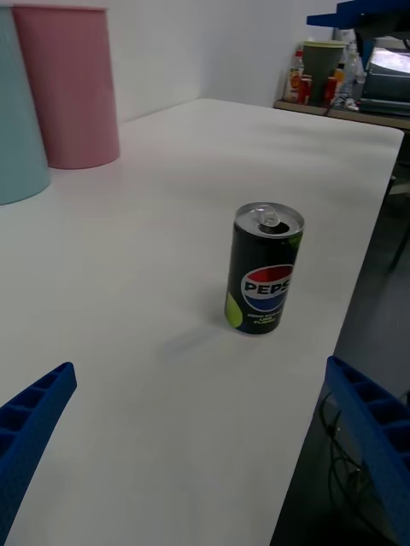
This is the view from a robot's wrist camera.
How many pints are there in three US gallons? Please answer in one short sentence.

There are 24 pints in three US gallons.

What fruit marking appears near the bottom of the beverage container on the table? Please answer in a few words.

A green lime

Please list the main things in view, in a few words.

Soda can, pink bin, light blue bin, white table, blue gripper fingers

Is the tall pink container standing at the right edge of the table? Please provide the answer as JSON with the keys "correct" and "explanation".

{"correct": false, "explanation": "The tall pink container is at the upper left of the view, not at the right edge of the table."}

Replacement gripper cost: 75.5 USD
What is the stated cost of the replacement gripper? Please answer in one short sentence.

The replacement gripper costs 75.5 USD.

How much farther off is the aluminum can located at (265, 269) than the surface at (246, 494) (inches)? Use a full sentence.

The distance from the camera to the aluminum can located at (265, 269) exceeds that to the surface at (246, 494) by 2.1 inches.

